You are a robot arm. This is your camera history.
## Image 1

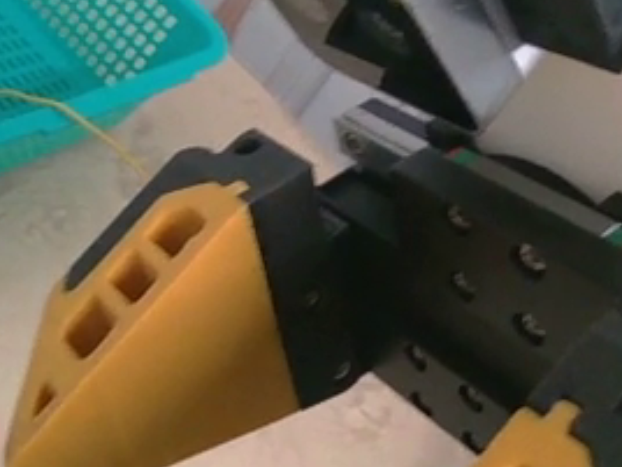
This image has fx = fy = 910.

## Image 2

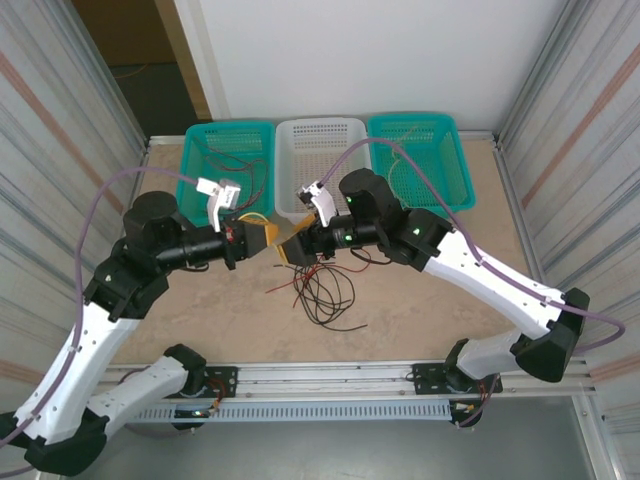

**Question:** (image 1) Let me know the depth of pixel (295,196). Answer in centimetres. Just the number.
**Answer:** 17.2

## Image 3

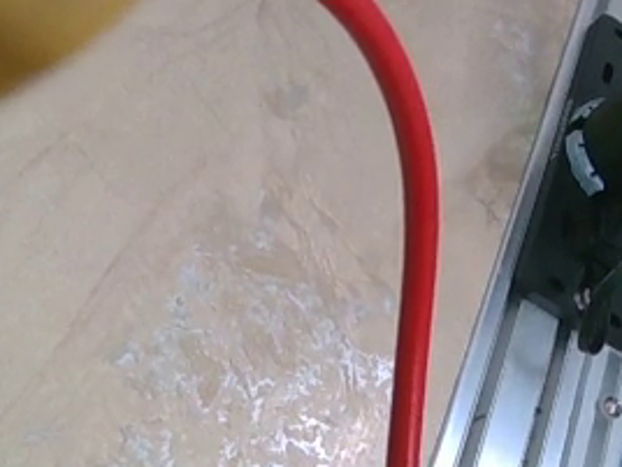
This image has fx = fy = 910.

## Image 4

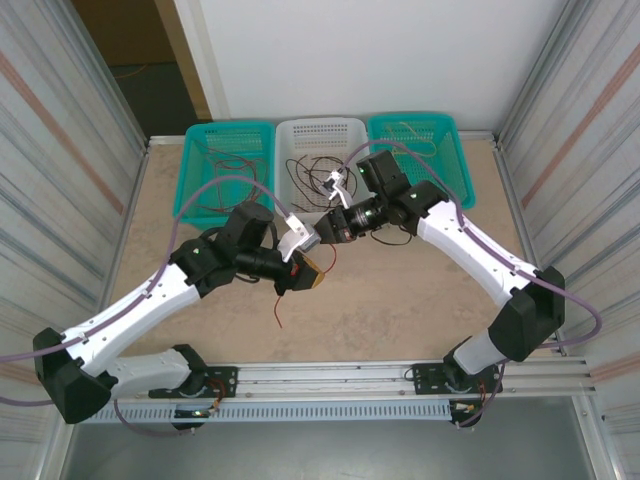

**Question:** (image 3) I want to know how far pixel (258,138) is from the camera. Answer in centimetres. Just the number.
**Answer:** 39.8

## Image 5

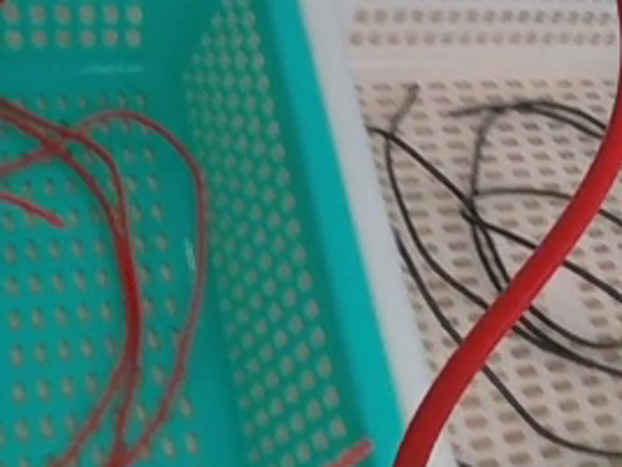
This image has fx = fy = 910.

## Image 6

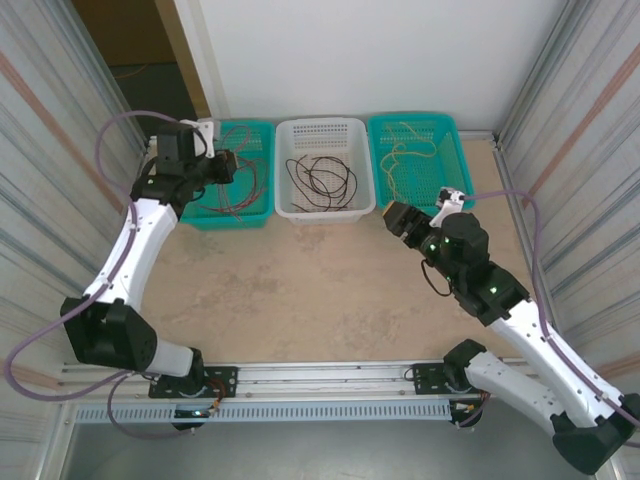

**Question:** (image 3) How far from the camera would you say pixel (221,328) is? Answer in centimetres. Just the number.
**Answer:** 35.7

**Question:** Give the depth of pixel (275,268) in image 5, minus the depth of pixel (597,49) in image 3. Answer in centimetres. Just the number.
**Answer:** -15.9

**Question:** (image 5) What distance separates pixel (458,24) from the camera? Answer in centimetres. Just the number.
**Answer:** 47.2

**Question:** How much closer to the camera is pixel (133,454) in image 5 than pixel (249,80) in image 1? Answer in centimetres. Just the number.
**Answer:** 48.0

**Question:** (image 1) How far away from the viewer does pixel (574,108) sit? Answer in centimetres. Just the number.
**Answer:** 14.8

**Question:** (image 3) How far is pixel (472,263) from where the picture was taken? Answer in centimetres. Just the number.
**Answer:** 41.8

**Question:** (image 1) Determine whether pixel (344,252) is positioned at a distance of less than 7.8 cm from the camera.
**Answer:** No.

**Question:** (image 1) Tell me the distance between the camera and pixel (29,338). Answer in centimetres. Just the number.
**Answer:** 54.8

